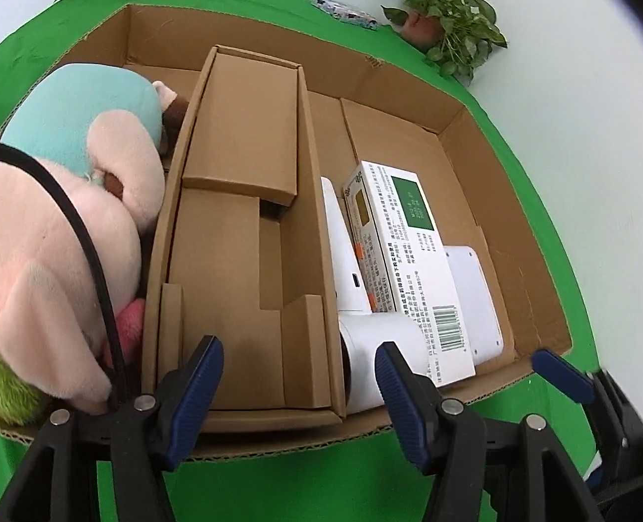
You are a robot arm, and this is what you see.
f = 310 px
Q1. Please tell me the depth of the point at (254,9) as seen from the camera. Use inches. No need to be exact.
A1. The camera is 18 inches from the point at (254,9).

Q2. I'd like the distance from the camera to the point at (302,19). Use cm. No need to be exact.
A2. It's roughly 52 centimeters from the lens.

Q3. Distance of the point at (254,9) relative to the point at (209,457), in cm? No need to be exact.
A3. They're about 72 centimeters apart.

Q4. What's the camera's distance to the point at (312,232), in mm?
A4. 168 millimeters from the camera.

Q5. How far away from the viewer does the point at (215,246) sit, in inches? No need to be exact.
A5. Looks like 6 inches.

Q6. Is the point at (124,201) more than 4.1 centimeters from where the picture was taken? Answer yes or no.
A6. yes

